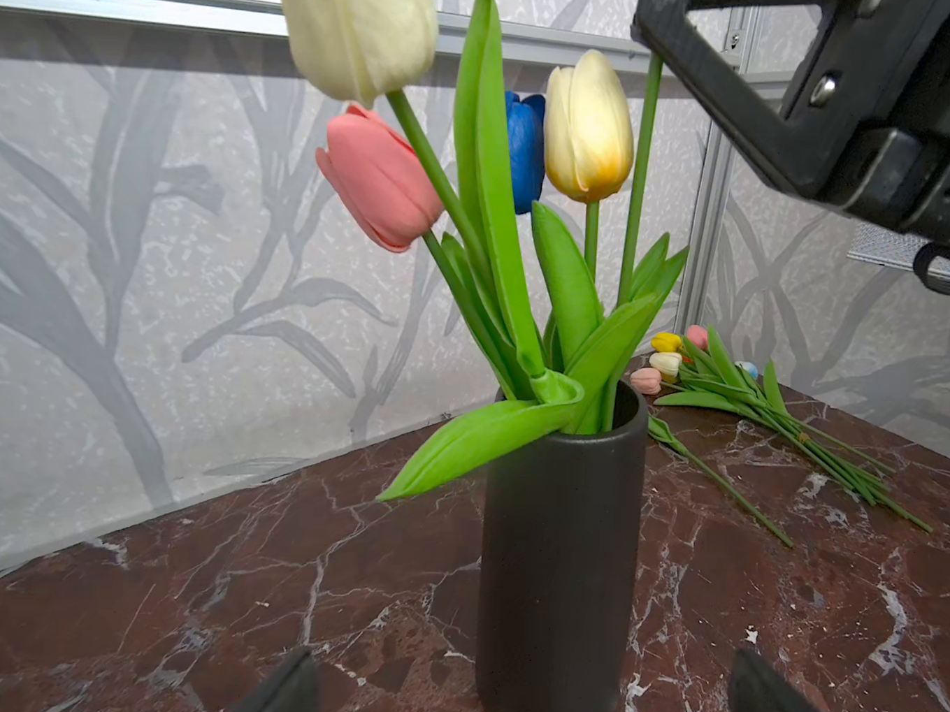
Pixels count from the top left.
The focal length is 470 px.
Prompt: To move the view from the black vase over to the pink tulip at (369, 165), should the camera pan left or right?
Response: Left

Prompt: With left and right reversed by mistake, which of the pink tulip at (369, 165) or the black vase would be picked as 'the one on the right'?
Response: The pink tulip

